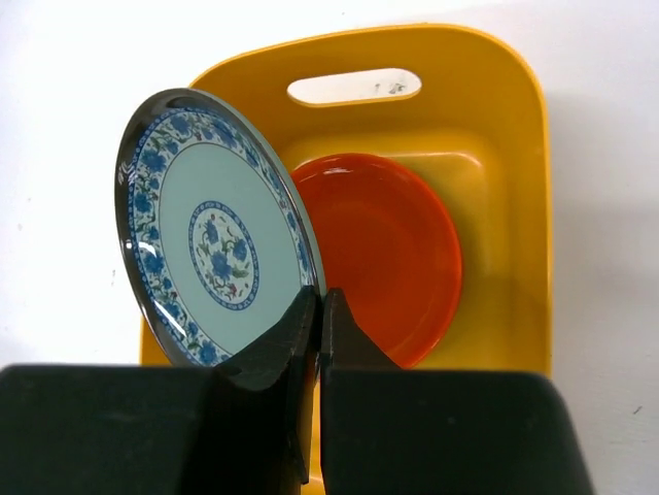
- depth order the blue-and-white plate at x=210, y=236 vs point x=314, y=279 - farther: blue-and-white plate at x=210, y=236
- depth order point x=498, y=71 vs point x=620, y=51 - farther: point x=620, y=51
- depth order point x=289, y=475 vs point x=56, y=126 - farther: point x=56, y=126
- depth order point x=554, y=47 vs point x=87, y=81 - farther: point x=87, y=81
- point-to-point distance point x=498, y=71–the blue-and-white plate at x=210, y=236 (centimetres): 15
